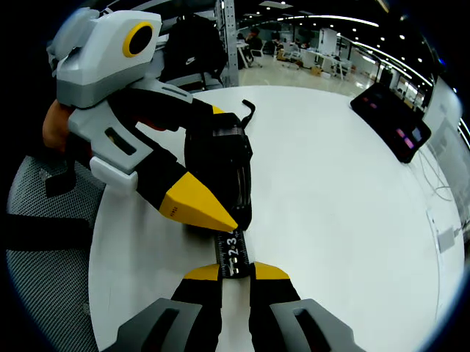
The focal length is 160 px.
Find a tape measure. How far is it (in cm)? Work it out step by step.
Position in the image: (230, 246)
Opposite edges: (216, 257), (246, 251)
Size in the image = sqrt((246 - 216)^2 + (257 - 251)^2) = 31 px
Physical size: about 2.5 cm
Distance = focal length * physical size / size in the image = 160 * 2.5 / 31 = 12.9 cm
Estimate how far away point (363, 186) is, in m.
0.166
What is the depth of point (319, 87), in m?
1.991
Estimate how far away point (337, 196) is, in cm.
16.0
